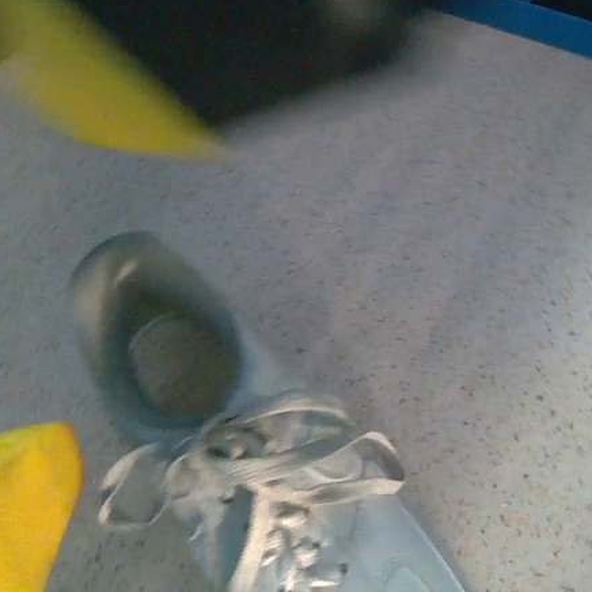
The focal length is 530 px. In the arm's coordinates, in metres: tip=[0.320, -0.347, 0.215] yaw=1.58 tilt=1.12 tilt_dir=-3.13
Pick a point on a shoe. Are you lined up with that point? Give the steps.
Shoe: pixel (284, 493)
Going straight down, the gripper lands at: (341, 562)
Error right in the picture: about -0.021 m
Error up in the picture: about 0.019 m
Picture right, in the arm's axes = (cos(yaw), sin(yaw)) = (cos(1.58), sin(1.58)) = (-0.009, 1.000)
Picture up, in the arm's axes = (-sin(yaw), cos(yaw)) = (-1.000, -0.009)
Move = error right * picture right + error up * picture up = -0.021 * (-0.009, 1.000) + 0.019 * (-1.000, -0.009) = (-0.019, -0.021) m
Goal = tip + move = (0.320, -0.347) + (-0.019, -0.021) = (0.301, -0.368) m
Length of the move = sqrt((-0.019)^2 + (-0.021)^2) = 0.028 m
Lined up (within 0.02 m)? 0.028 >= 0.02, so no
